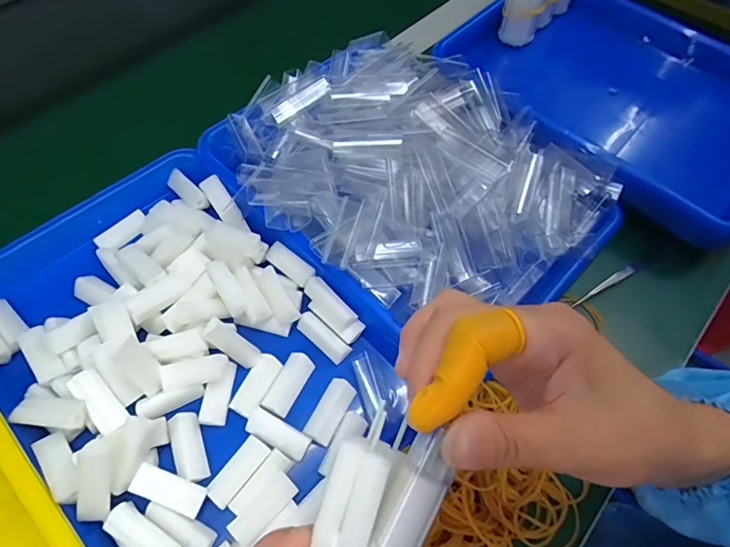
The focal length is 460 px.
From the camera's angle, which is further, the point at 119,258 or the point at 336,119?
the point at 336,119

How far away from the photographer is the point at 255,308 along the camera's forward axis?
1.124 ft

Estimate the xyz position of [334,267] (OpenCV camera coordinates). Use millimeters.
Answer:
(-25, -5, 363)

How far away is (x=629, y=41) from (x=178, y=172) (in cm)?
55.3

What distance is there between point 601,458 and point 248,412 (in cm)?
22.7

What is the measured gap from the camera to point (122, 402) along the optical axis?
30.6cm

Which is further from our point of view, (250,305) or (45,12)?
(45,12)

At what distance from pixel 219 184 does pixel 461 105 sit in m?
0.22

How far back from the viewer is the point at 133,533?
0.27 metres

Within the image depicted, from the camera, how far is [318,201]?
1.222 feet

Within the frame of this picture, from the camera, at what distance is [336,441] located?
0.32m

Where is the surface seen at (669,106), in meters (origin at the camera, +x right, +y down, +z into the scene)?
(0.390, -0.215, 0.606)

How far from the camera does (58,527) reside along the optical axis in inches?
10.13

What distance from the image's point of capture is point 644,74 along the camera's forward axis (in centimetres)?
60.1

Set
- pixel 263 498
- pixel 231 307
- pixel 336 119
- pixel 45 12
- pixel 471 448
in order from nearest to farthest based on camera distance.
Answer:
pixel 471 448, pixel 263 498, pixel 231 307, pixel 336 119, pixel 45 12

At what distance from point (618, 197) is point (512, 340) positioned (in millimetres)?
320

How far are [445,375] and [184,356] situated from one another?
0.23 meters

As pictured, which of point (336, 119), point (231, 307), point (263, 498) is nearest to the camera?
point (263, 498)

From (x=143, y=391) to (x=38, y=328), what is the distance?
10.0 cm

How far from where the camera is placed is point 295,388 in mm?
337

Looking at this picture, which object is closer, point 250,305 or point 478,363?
point 478,363

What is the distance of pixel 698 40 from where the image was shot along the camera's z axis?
0.54 meters

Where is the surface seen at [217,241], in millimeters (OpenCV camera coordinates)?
(-121, -26, 365)
